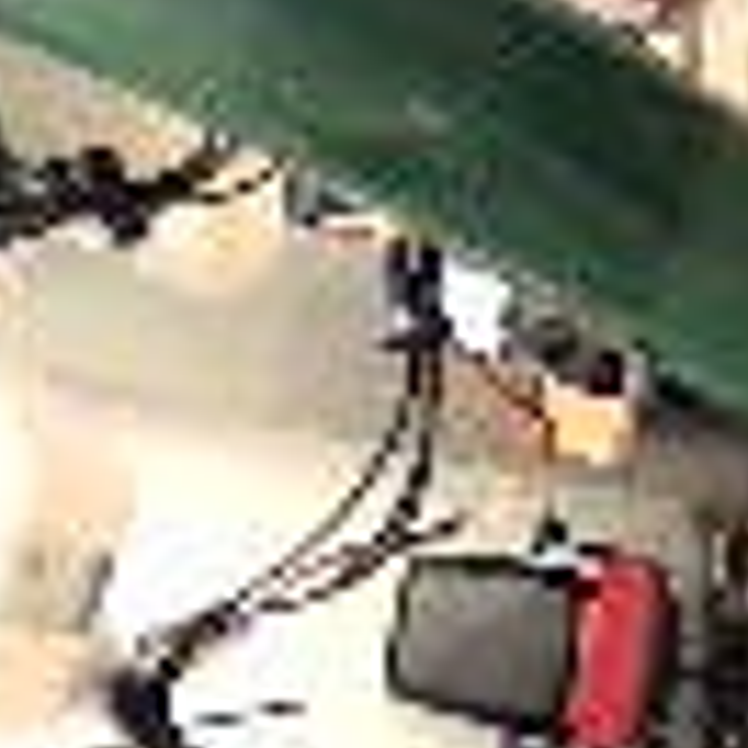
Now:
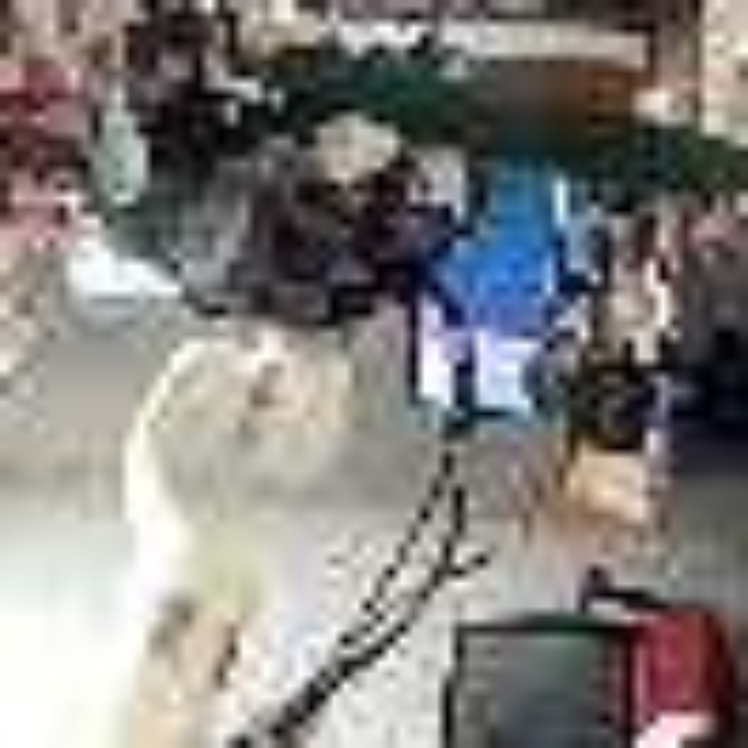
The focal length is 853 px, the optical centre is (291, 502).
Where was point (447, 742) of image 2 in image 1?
[389, 676]
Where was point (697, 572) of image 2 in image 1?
[654, 527]
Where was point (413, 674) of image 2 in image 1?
[360, 609]
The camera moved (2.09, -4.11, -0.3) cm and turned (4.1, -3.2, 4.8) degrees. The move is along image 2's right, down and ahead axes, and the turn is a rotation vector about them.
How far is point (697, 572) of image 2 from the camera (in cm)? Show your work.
Match in image 1: (654, 527)
Lens distortion: too large to triangulate
Depth by eye ≈ 262.8 cm
